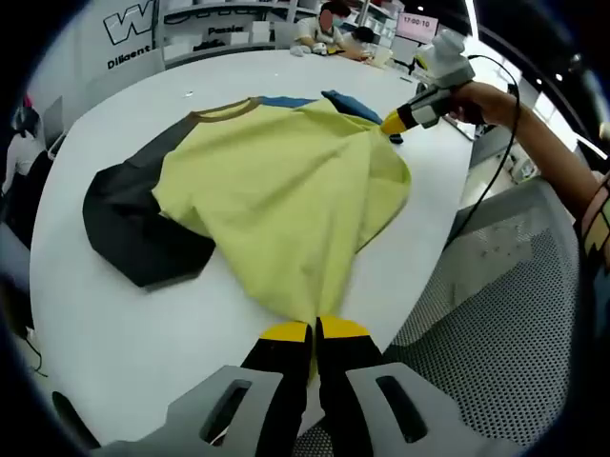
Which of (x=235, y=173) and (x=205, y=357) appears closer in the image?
(x=205, y=357)

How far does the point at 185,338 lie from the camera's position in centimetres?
11.5

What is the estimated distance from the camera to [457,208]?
0.255 meters

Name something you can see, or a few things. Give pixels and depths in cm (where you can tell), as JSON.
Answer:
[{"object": "yellow shirt", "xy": [275, 190], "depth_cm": 17.7}, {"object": "white table", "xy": [124, 343]}]

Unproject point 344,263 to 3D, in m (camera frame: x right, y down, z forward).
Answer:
(0.027, 0.027, 0.153)

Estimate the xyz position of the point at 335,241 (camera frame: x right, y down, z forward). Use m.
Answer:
(0.021, 0.010, 0.162)

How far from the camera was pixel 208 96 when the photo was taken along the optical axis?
0.332 m

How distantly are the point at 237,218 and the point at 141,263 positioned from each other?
0.339 feet

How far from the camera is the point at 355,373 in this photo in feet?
0.183

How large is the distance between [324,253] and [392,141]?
10.78 inches

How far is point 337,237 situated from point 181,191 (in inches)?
6.25

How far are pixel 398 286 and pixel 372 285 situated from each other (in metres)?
0.028

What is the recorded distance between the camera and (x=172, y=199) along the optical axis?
164mm

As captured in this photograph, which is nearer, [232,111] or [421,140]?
[232,111]

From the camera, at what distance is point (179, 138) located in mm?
233

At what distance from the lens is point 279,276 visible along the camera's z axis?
13.7cm

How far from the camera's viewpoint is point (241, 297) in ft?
0.467

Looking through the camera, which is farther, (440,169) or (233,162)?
(440,169)
